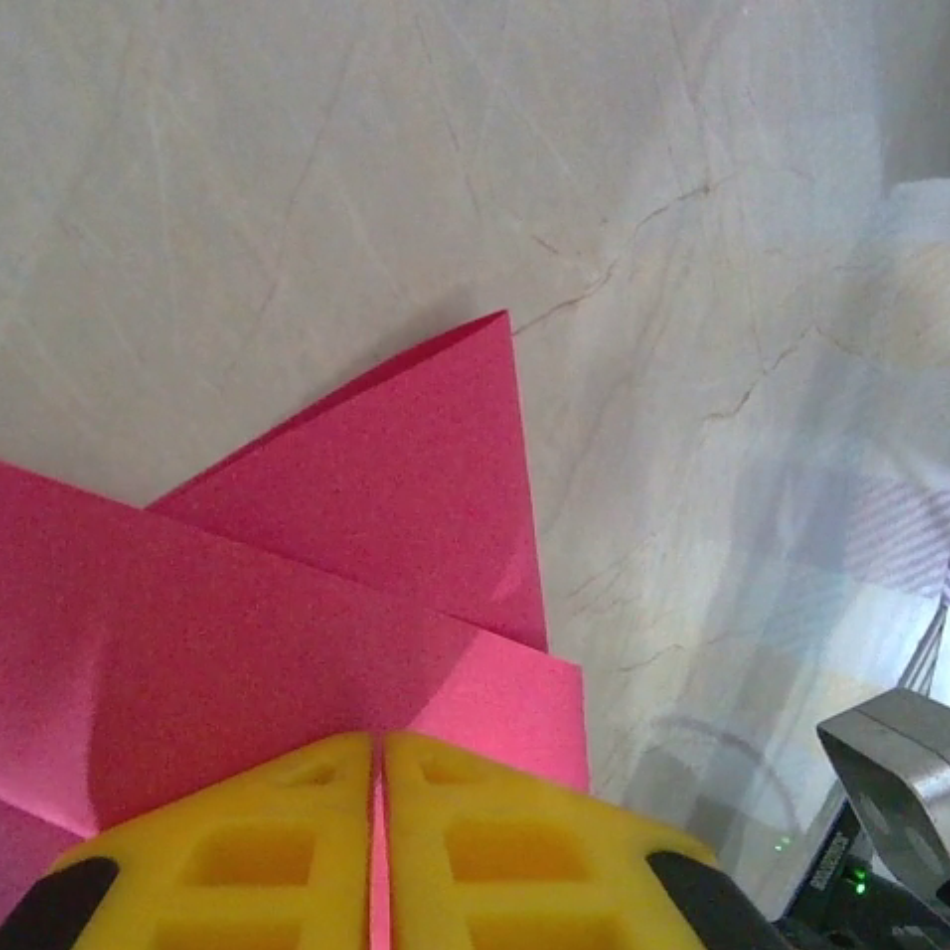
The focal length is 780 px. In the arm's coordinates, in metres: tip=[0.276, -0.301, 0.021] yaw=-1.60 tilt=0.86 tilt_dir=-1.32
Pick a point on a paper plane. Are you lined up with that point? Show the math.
Paper plane: at (243, 597)
Where the gripper would land if lowered vertically: (351, 761)
Offset right in the picture ≈ -0.018 m
Offset up in the picture ≈ 0.028 m
Picture right, in the arm's axes = (cos(yaw), sin(yaw)) = (cos(-1.60), sin(-1.60)) = (-0.029, -1.000)
Picture up, in the arm's axes = (-sin(yaw), cos(yaw)) = (1.000, -0.029)
Move = offset right × picture right + offset up × picture up = -0.018 × (-0.029, -1.000) + 0.028 × (1.000, -0.029) = (0.029, 0.017) m
New position = tip + move = (0.276, -0.301) + (0.029, 0.017) = (0.305, -0.284) m
Distance to move = √(0.029² + 0.017²) = 0.034 m
Lined up (within 0.02 m)? 0.034 ≥ 0.02, so no
